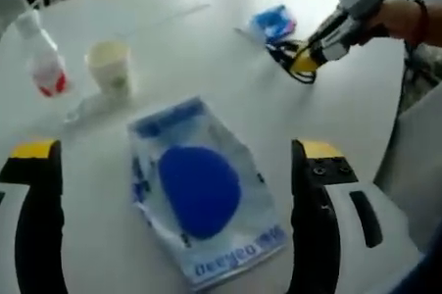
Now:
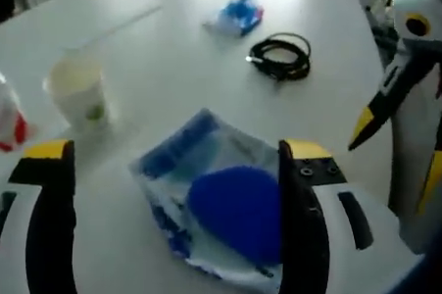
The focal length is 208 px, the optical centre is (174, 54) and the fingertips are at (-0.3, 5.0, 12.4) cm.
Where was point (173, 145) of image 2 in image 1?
[162, 118]
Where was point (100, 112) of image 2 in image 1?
[122, 83]
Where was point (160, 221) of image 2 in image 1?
[134, 170]
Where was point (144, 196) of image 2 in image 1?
[130, 148]
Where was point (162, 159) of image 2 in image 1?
[150, 125]
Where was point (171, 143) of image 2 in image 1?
[160, 116]
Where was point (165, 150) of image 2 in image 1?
[155, 119]
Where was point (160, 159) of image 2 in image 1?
[149, 125]
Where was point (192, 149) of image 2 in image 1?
[176, 125]
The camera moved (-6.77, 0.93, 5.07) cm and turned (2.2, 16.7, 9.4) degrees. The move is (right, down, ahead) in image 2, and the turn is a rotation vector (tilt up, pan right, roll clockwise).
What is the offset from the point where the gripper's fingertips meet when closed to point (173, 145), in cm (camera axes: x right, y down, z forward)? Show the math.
Match in image 1: (162, 118)
Lens distortion: small
Corrected for the turn = (162, 118) rotated by (-2.2, -16.7, -9.4) degrees = (110, 137)
Shift in x = 110 - 173 = -63 px
Pixels from centre = 110 - 174 = -64 px
Depth = (focal length · move right - pixels from centre · move ahead) / shift = (208 · (-6.77) - (-64) · 5.07) / (-63) = (-1408.16 - (-324.48)) / (-63) = -1083.68 / (-63) = 17.2 cm
Right of the camera ≈ -0.1 cm
Down from the camera ≈ 8.1 cm
Offset = (right, down, depth) - fingertips = (-0.1, 8.1, 17.2) - (-0.3, 5.0, 12.4) = (0.2, 3.1, 4.8) cm
Between the fingers? no
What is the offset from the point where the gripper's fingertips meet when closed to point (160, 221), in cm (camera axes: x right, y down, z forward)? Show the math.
Match in image 1: (134, 170)
Lens distortion: significant, but it mostly cancels in the depth
Corrected for the turn = (134, 170) rotated by (-2.2, -16.7, -9.4) degrees = (88, 203)
Shift in x = 88 - 160 = -72 px
Pixels from centre = 88 - 174 = -86 px
Depth = (focal length · move right - pixels from centre · move ahead) / shift = (208 · (-6.77) - (-86) · 5.07) / (-72) = (-1408.16 - (-436.02)) / (-72) = -972.14 / (-72) = 13.5 cm
Right of the camera ≈ -1.3 cm
Down from the camera ≈ 14.3 cm
Offset = (right, down, depth) - fingertips = (-1.3, 14.3, 13.5) - (-0.3, 5.0, 12.4) = (-1.0, 9.3, 1.1) cm
Between the fingers? no
